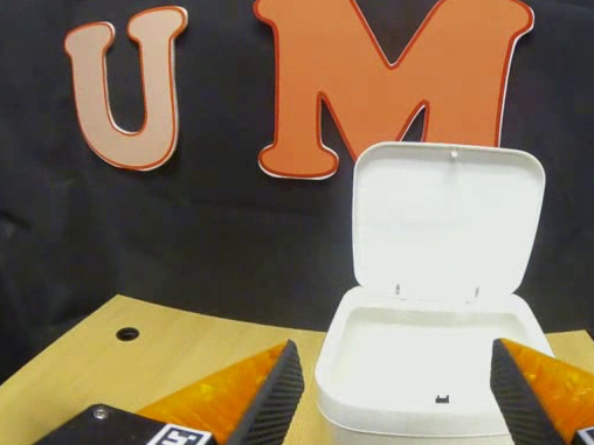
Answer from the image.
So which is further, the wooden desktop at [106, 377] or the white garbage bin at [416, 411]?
Probably the wooden desktop.
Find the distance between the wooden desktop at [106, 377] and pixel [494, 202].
I'd say 70.1 cm.
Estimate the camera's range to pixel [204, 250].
I'd estimate 65.8 cm.
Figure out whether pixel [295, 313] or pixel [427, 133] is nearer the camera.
Going with pixel [427, 133].
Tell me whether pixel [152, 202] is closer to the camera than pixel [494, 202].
No
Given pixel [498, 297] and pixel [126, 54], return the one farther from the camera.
That would be pixel [126, 54].
